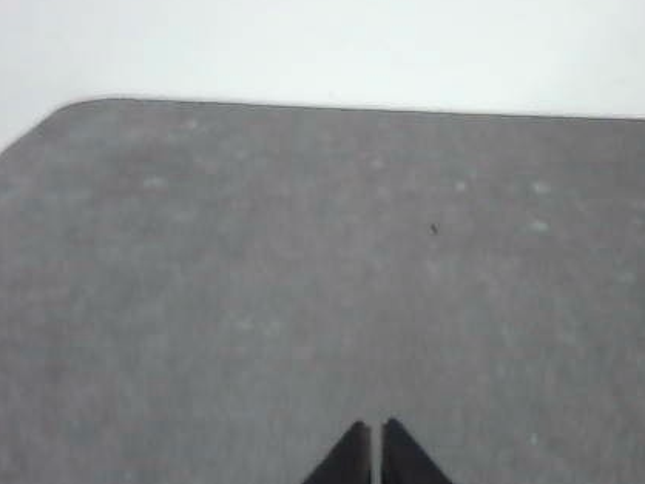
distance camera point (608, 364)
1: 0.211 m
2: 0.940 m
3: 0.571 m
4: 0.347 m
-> 4
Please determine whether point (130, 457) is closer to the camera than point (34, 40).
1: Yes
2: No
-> 1
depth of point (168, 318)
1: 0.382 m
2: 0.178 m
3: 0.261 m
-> 1
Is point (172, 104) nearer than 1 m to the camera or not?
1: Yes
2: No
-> 1
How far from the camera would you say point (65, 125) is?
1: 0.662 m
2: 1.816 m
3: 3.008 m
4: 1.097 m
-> 1
